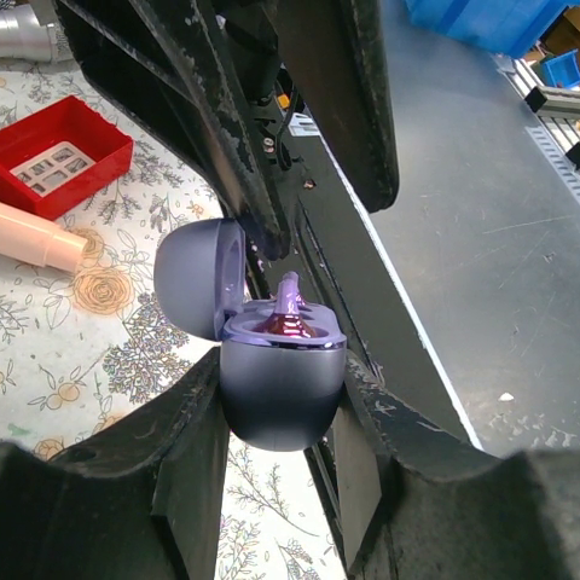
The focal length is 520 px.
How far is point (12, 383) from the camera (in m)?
0.312
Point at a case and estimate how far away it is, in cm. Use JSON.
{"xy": [280, 337], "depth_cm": 10.2}
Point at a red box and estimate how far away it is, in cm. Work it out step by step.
Pixel: (67, 151)
Edge pixels: (30, 114), (75, 206)
Apparent size = √((75 − 30)² + (206 − 114)²) = 102 px
True size ≈ 7.8 cm
Depth = focal length × true size ÷ apparent size = 520 × 7.8 ÷ 102 = 39.8 cm
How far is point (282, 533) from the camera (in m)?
0.311
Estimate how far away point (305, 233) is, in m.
0.458
